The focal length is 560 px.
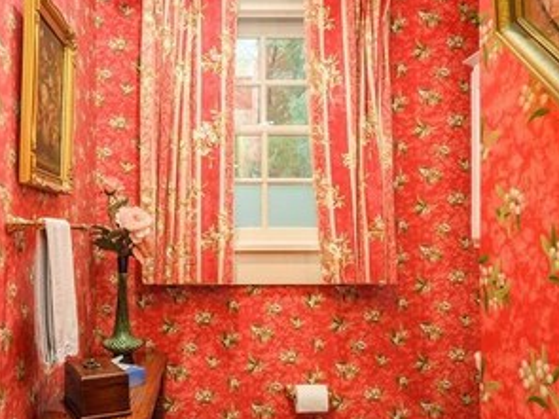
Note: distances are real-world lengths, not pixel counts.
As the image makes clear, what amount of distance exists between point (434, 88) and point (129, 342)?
166 cm

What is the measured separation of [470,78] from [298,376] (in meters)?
1.53

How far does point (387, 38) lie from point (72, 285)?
5.35ft

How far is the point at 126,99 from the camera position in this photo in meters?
2.56

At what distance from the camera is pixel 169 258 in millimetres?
2414

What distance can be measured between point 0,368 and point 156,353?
37.9 inches

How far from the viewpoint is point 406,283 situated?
244cm

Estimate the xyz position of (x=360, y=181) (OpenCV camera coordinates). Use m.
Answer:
(0.36, -0.12, 2.37)

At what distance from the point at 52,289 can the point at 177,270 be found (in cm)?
83

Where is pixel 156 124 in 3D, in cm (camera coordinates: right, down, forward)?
(-51, -36, 248)

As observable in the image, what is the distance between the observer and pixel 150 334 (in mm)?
2477

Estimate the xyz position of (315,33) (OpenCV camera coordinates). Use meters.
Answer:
(0.17, -0.76, 2.45)

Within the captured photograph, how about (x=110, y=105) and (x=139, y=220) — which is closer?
(x=139, y=220)

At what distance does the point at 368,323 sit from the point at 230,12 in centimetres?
148

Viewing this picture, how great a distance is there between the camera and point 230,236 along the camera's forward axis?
2408mm

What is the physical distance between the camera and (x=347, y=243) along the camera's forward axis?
235 centimetres

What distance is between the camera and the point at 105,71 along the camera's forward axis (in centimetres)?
258

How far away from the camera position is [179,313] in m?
2.48

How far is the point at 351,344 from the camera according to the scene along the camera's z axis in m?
2.42

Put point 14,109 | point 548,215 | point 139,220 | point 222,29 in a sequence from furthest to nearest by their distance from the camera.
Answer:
point 222,29 → point 139,220 → point 14,109 → point 548,215

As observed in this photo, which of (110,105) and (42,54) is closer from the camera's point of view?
(42,54)

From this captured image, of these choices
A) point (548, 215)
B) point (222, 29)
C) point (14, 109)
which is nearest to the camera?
point (548, 215)

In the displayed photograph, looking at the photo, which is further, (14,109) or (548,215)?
(14,109)
